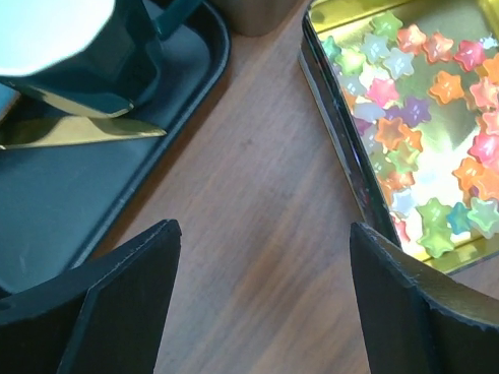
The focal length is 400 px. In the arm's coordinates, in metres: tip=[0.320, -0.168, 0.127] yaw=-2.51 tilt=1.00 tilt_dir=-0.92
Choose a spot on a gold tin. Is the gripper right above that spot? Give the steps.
Gold tin: pixel (310, 50)
Going straight down, the gripper lands at: (275, 229)
Offset right in the image: about 0.022 m
Offset up in the image: about 0.106 m
Image right, in the arm's axes = (cos(yaw), sin(yaw)) = (cos(-2.51), sin(-2.51)) = (-0.807, -0.590)
Image up, in the arm's axes = (-sin(yaw), cos(yaw)) = (0.590, -0.807)
Move = offset right * image right + offset up * image up = 0.022 * (-0.807, -0.590) + 0.106 * (0.590, -0.807) = (0.045, -0.099) m
Goal = tip + move = (0.320, -0.168) + (0.045, -0.099) = (0.365, -0.267) m
Distance to move = sqrt(0.045^2 + (-0.099)^2) = 0.109 m
Lined up (within 0.02 m)? 0.109 >= 0.02, so no
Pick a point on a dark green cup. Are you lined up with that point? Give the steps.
Dark green cup: pixel (66, 9)
Going straight down, the gripper lands at: (275, 229)
Offset right in the image: about -0.082 m
Offset up in the image: about 0.088 m
Image right, in the arm's axes = (cos(yaw), sin(yaw)) = (cos(-2.51), sin(-2.51)) = (-0.807, -0.590)
Image up, in the arm's axes = (-sin(yaw), cos(yaw)) = (0.590, -0.807)
Move = offset right * image right + offset up * image up = -0.082 * (-0.807, -0.590) + 0.088 * (0.590, -0.807) = (0.118, -0.023) m
Goal = tip + move = (0.320, -0.168) + (0.118, -0.023) = (0.438, -0.191) m
Distance to move = sqrt(0.118^2 + (-0.023)^2) = 0.120 m
Lined up (within 0.02 m)? 0.120 >= 0.02, so no
